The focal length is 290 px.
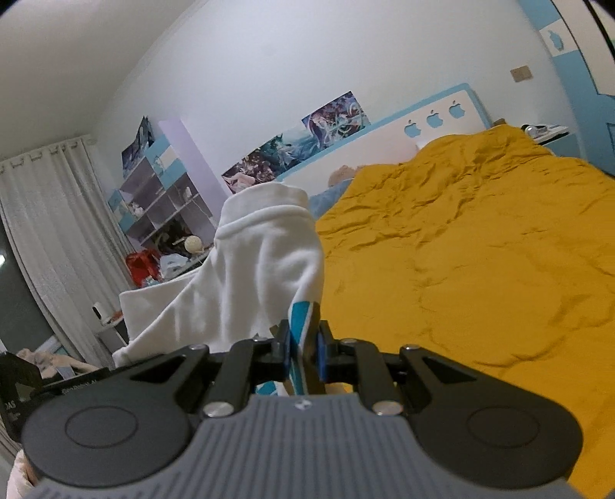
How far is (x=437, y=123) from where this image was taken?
1.578 metres

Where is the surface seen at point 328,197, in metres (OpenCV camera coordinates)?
(0.145, -0.360, 1.657)

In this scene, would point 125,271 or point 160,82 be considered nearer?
point 160,82

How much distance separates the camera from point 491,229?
0.669 meters

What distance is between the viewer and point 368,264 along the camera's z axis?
96.5cm

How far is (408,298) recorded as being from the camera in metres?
0.651

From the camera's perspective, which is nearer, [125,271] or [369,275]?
[369,275]

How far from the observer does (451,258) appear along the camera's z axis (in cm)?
67.5

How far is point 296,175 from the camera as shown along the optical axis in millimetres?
2103

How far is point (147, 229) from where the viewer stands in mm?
2726

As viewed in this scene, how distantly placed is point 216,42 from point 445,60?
1.762 meters

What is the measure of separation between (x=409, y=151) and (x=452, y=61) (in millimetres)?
744

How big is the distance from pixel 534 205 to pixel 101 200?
3480 millimetres

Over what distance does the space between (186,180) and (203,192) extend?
198mm

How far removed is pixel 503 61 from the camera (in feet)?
4.046

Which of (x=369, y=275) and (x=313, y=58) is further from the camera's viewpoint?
(x=313, y=58)

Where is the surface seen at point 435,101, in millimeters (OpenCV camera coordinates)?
(860, -1032, 1530)
